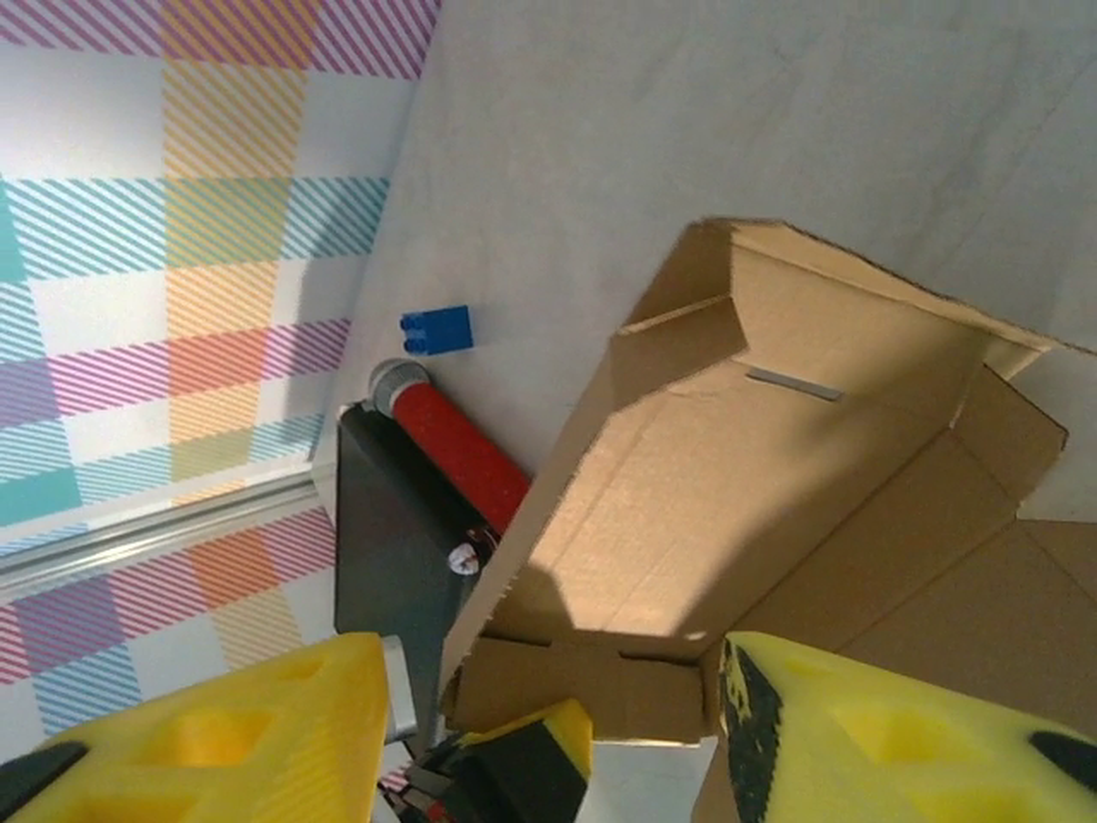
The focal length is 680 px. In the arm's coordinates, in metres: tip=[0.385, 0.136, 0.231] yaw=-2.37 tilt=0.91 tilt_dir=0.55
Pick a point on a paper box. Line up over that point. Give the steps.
Paper box: at (791, 410)
Going straight down, the gripper lands at: (1068, 396)
Offset right in the picture ≈ -0.063 m
Offset up in the picture ≈ -0.006 m
Picture right, in the arm's axes = (cos(yaw), sin(yaw)) = (cos(-2.37), sin(-2.37)) = (-0.717, -0.697)
Picture up, in the arm's axes = (-sin(yaw), cos(yaw)) = (0.697, -0.717)
Move = offset right · picture right + offset up · picture up = -0.063 · (-0.717, -0.697) + (-0.006) · (0.697, -0.717) = (0.041, 0.048) m
New position = tip + move = (0.385, 0.136) + (0.041, 0.048) = (0.426, 0.184) m
Distance to move = √(0.041² + 0.048²) = 0.063 m
Lined up already (within 0.02 m)? 0.063 ≥ 0.02, so no
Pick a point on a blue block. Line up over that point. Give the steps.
Blue block: at (443, 330)
Going straight down, the gripper lands at: (1068, 396)
Offset right in the picture ≈ -0.363 m
Offset up in the picture ≈ -0.018 m, after correcting for the viewing angle (in raw pixels, the point is above the landing spot)
Picture right, in the arm's axes = (cos(yaw), sin(yaw)) = (cos(-2.37), sin(-2.37)) = (-0.717, -0.697)
Picture up, in the arm's axes = (-sin(yaw), cos(yaw)) = (0.697, -0.717)
Move = offset right · picture right + offset up · picture up = -0.363 · (-0.717, -0.697) + (-0.018) · (0.697, -0.717) = (0.248, 0.266) m
New position = tip + move = (0.385, 0.136) + (0.248, 0.266) = (0.633, 0.402) m
Distance to move = √(0.248² + 0.266²) = 0.364 m
Lined up already (within 0.02 m)? 0.364 ≥ 0.02, so no
